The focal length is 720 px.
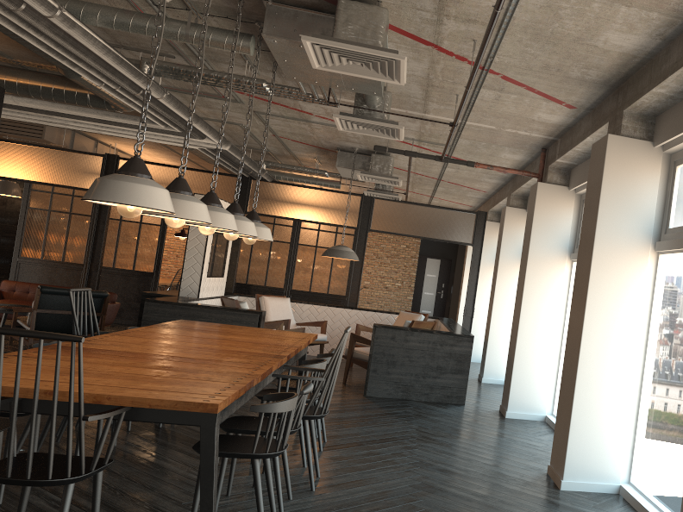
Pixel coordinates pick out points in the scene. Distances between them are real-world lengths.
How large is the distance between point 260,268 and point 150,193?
1043 cm

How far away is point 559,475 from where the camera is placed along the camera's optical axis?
513 cm

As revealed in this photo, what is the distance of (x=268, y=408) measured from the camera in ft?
12.3

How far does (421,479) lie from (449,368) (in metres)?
3.41

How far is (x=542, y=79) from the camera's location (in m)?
5.52

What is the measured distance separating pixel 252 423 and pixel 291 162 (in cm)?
901

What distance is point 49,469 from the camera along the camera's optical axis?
3181 millimetres

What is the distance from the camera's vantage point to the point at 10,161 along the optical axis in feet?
43.4

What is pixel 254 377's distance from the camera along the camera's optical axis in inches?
159

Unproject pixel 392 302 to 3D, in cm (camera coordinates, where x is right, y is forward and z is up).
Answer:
(120, 1745, -111)

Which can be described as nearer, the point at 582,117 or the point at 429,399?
the point at 582,117

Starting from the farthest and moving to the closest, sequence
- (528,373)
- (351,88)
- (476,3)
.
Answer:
(528,373)
(351,88)
(476,3)

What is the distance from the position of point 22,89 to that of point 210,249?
2.61 meters

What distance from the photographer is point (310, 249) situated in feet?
45.6

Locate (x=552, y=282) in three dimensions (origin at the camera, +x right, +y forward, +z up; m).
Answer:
(2.29, 7.80, -0.29)

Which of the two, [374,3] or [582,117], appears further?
[582,117]

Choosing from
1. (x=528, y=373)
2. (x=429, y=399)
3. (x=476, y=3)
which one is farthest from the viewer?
(x=429, y=399)

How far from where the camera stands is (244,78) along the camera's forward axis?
265 inches

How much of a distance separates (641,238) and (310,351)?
7.66m

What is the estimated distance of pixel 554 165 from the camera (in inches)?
305

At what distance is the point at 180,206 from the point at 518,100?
3305 mm

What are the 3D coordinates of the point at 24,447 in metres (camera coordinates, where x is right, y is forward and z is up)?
(-1.93, 5.47, -1.25)

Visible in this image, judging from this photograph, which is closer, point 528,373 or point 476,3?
point 476,3
